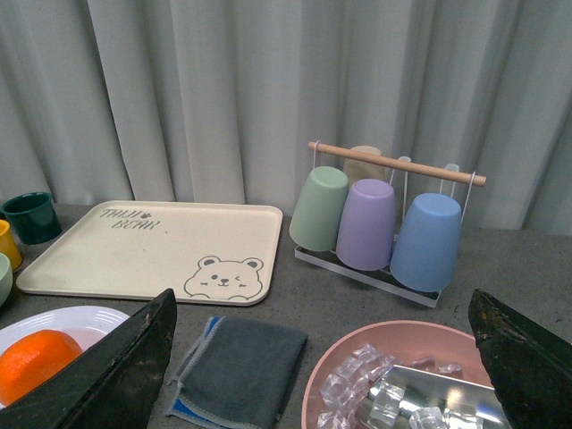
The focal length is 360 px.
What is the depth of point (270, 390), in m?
0.365
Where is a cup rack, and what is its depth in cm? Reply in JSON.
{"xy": [380, 279], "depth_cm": 51.8}
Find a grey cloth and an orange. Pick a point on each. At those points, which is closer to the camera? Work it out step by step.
Grey cloth: pixel (235, 377), depth ~ 38.1 cm
Orange: pixel (40, 355), depth ~ 34.6 cm
Comparison: 34.6 < 38.1
Closer: orange
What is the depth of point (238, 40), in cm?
57.9
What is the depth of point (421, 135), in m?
0.653
